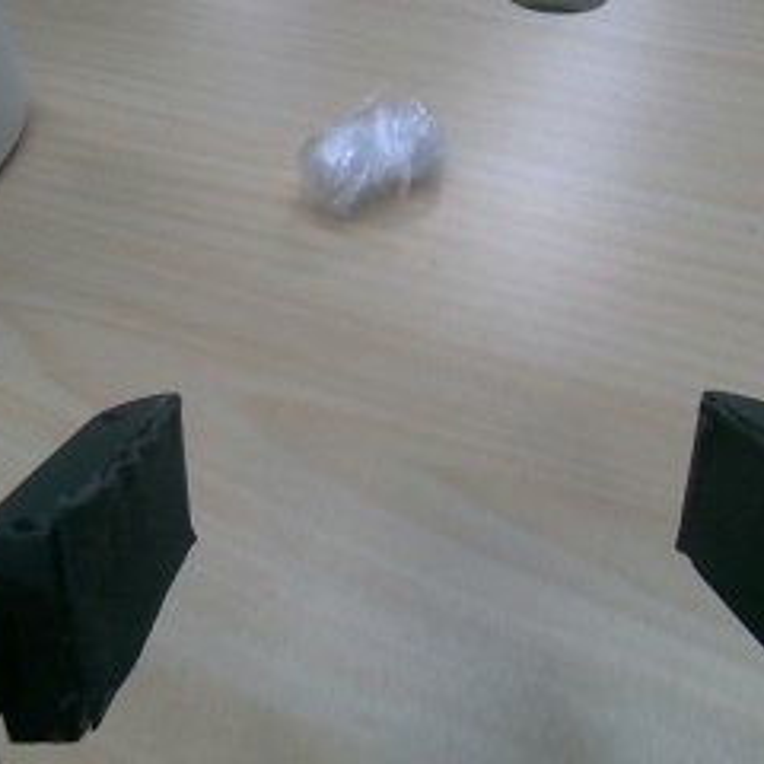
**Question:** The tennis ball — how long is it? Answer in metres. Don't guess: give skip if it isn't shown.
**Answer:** skip

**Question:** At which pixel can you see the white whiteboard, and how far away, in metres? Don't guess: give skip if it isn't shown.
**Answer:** skip

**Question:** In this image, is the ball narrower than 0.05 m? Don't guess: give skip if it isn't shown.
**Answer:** yes

